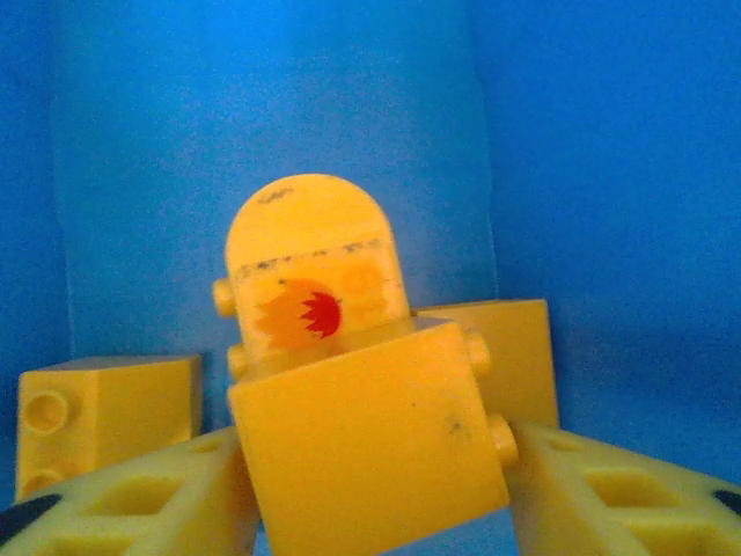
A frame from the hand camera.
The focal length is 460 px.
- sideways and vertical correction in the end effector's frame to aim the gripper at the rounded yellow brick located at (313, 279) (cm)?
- Left 1.6cm, up 2.7cm
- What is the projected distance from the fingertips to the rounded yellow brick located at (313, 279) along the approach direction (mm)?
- 24mm
